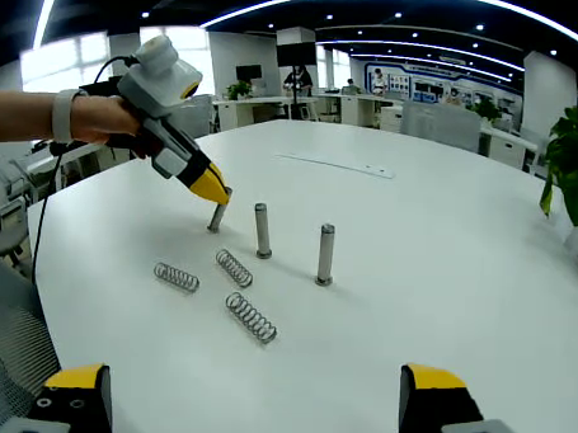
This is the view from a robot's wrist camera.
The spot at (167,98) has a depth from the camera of 0.229 meters.
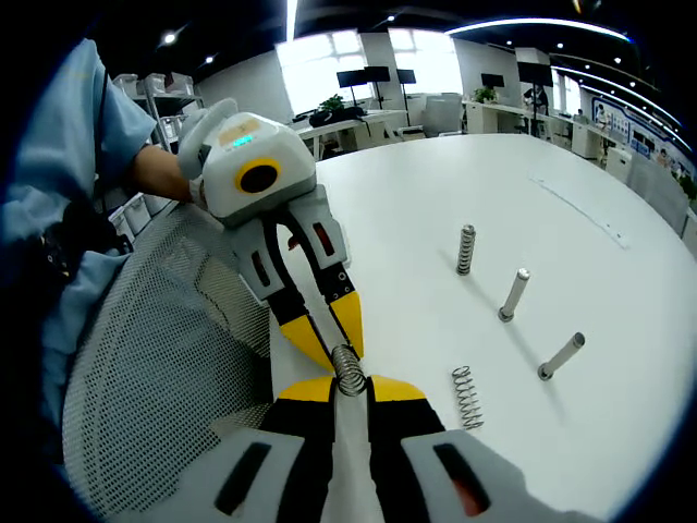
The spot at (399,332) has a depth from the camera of 0.209 meters.
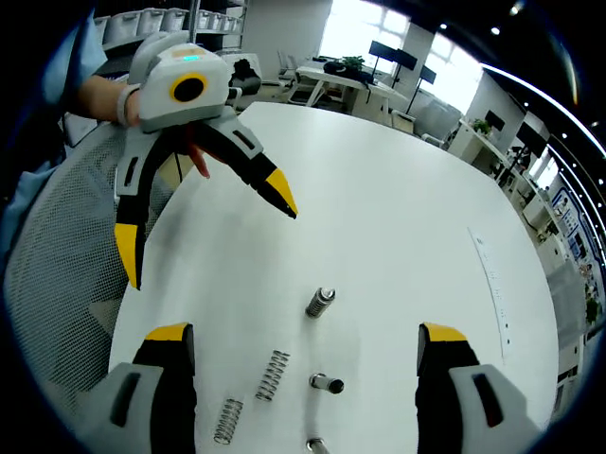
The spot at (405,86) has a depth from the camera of 2.995 meters.
